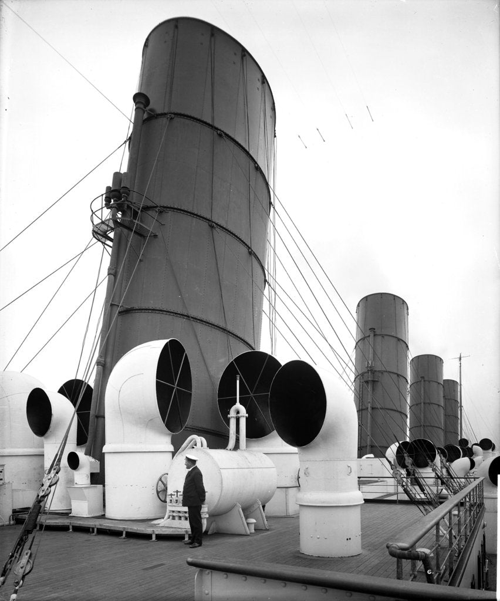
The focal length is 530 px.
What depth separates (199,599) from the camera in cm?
376

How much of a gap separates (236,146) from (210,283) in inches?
175

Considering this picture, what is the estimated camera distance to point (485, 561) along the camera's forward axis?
1259cm

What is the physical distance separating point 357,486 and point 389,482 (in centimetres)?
1547

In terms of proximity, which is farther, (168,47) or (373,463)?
(373,463)

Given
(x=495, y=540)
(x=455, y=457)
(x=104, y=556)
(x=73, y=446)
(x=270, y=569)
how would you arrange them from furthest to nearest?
(x=455, y=457) > (x=495, y=540) > (x=73, y=446) > (x=104, y=556) > (x=270, y=569)

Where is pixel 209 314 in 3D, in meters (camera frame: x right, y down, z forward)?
(-1.04, 0.36, 13.62)

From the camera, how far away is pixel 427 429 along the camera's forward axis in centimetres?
3972

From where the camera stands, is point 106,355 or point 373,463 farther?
point 373,463

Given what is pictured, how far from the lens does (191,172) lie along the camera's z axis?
14.2 metres

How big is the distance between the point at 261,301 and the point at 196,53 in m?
7.52

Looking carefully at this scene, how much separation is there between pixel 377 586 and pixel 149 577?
3.73 meters

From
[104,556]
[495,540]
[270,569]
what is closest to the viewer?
[270,569]

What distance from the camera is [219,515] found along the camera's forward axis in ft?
29.6

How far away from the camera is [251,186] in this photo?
52.5 feet

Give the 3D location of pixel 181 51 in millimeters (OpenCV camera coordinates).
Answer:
(-1978, -7208, 15281)

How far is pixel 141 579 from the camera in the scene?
19.1ft

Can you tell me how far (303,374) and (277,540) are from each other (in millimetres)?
2767

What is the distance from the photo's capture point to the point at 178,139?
14430 mm

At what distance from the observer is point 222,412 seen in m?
12.8

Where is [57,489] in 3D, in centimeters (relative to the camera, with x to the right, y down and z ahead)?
(-397, 390, 1091)

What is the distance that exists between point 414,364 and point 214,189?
108 feet

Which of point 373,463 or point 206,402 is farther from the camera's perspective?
point 373,463
